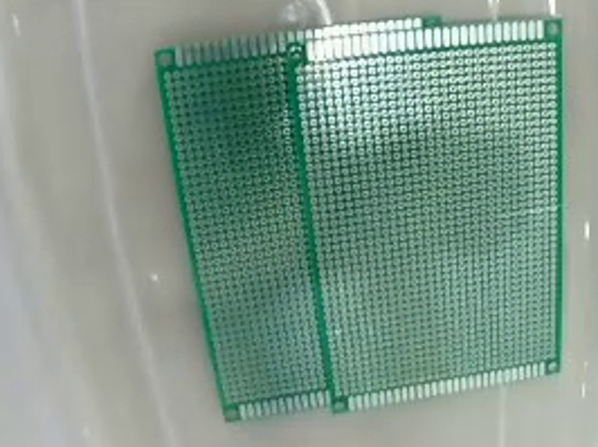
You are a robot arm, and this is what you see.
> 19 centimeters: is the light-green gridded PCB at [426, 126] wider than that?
no
